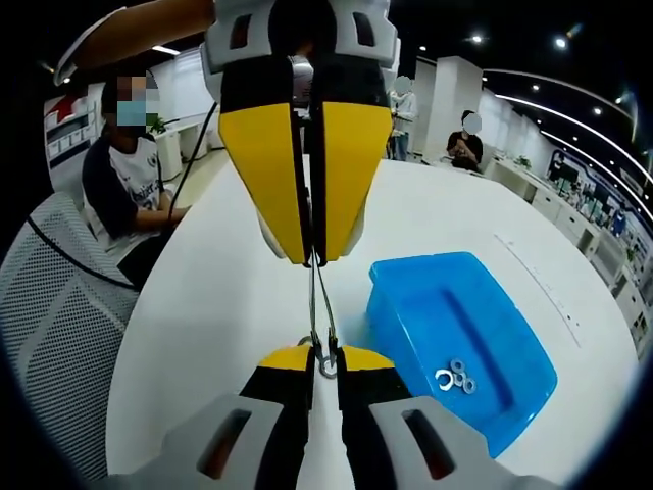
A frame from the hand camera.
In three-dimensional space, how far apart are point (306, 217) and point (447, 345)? 17.8 centimetres
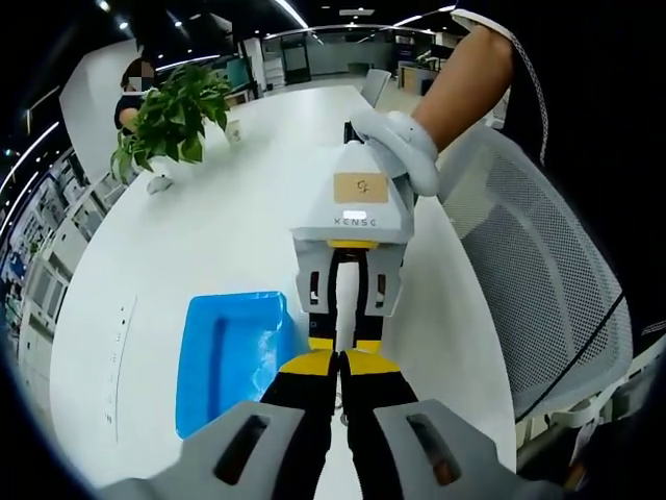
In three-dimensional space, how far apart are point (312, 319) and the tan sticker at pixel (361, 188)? 11.6 centimetres
